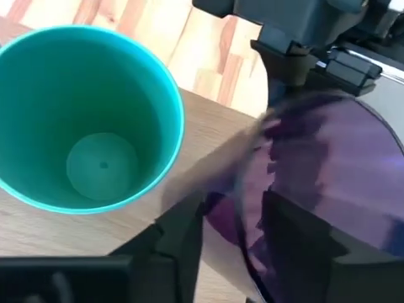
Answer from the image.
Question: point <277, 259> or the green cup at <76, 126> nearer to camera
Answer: point <277, 259>

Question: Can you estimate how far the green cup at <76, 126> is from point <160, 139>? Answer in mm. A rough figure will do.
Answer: ~77 mm

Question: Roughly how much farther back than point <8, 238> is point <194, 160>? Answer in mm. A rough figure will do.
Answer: ~52 mm

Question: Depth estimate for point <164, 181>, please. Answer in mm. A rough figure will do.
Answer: ~241 mm

